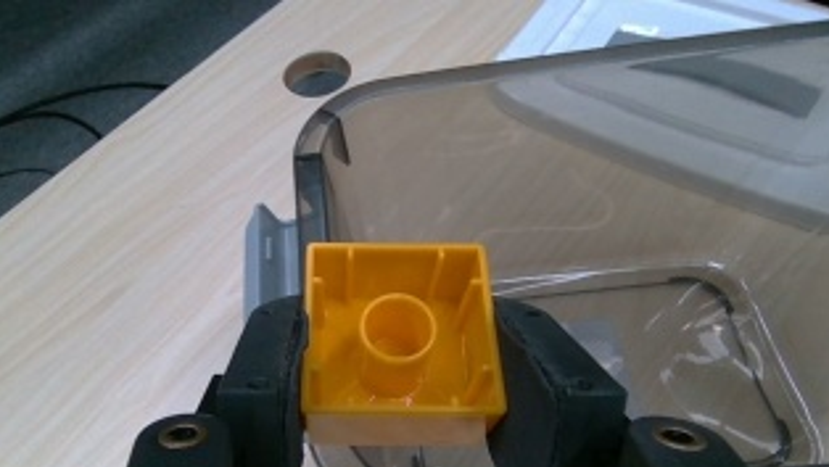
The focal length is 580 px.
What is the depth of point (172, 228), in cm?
36.0
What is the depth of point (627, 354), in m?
0.288
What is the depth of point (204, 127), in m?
0.401
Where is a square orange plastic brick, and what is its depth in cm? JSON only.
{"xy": [397, 381], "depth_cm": 9.8}
